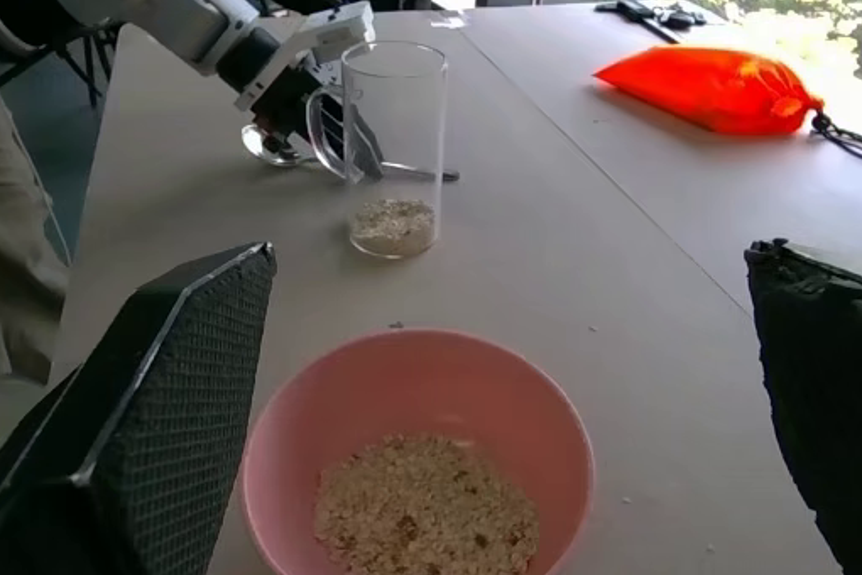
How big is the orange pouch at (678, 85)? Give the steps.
Actual span ≈ 21.2 cm
Edges: (597, 75), (821, 103)
Span in the image = √((821 - 597)² + (103 - 75)²) = 226 px
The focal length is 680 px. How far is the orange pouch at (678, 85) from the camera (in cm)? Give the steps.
Distance = focal length · actual span / span in the image = 680 · 21.2 / 226 = 63.8 cm
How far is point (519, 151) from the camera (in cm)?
58.7
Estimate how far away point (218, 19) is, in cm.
45.3
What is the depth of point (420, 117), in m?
0.42
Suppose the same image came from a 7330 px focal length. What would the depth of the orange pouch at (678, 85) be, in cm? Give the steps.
Distance = focal length · actual span / span in the image = 7330 · 21.2 / 226 = 687.6 cm
